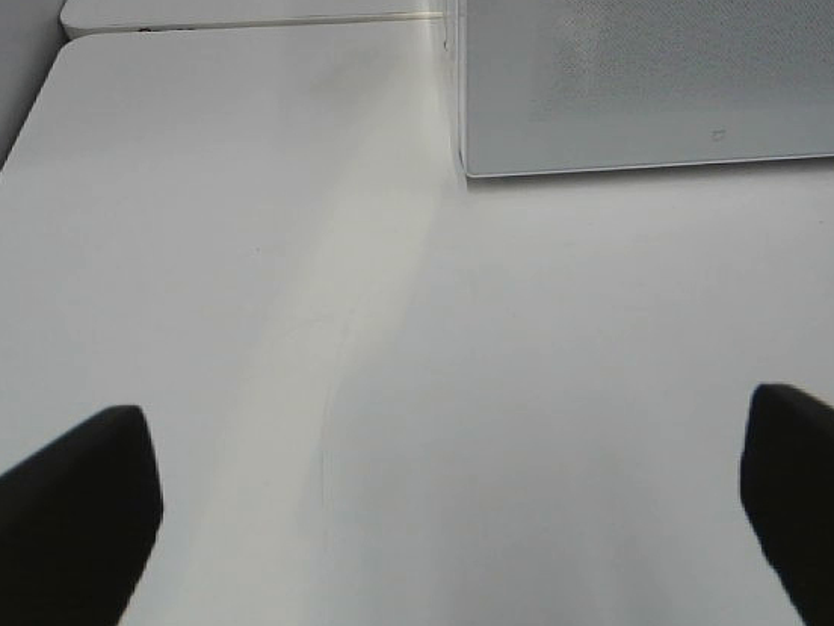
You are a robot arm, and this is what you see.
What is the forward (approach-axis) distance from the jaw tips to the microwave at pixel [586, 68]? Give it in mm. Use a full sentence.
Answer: The gripper's remaining advance to be level with the microwave at pixel [586, 68] is 390 mm.
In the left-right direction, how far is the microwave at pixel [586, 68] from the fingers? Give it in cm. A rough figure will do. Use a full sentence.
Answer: The left/right displacement of the microwave at pixel [586, 68] relative to the tool tip is 9 cm to the right.
